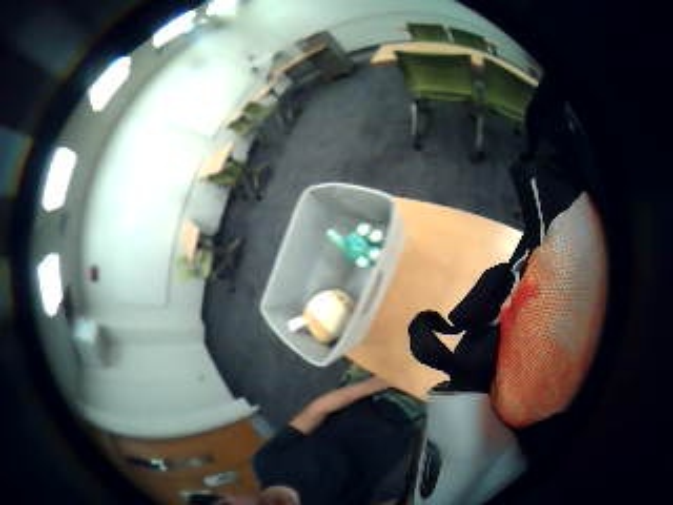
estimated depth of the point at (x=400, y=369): 29.1 cm
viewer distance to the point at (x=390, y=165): 119.3 cm
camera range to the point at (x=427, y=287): 30.5 cm
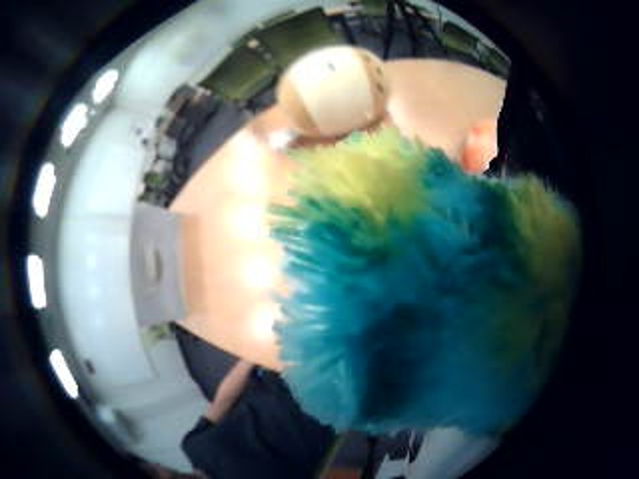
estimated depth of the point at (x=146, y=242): 33.4 cm
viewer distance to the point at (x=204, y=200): 34.4 cm
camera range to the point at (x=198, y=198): 36.3 cm
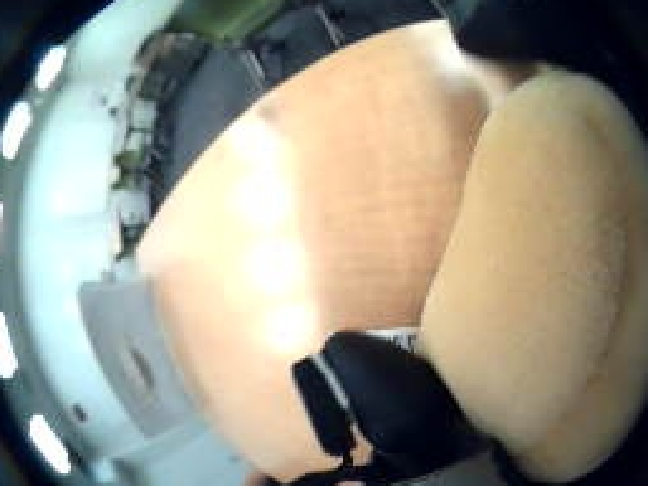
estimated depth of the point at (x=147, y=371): 23.2 cm
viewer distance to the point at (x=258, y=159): 14.1 cm
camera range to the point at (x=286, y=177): 13.1 cm
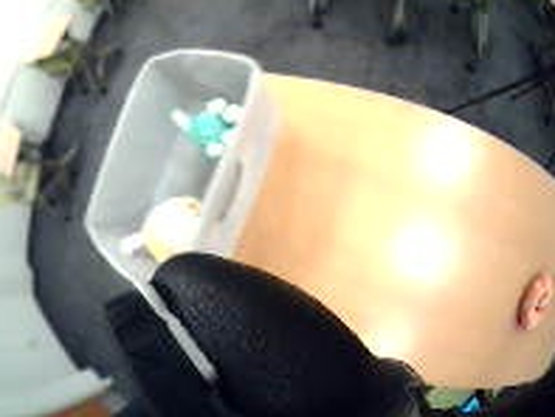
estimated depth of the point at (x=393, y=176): 40.1 cm
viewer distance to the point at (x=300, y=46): 121.3 cm
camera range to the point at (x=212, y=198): 26.3 cm
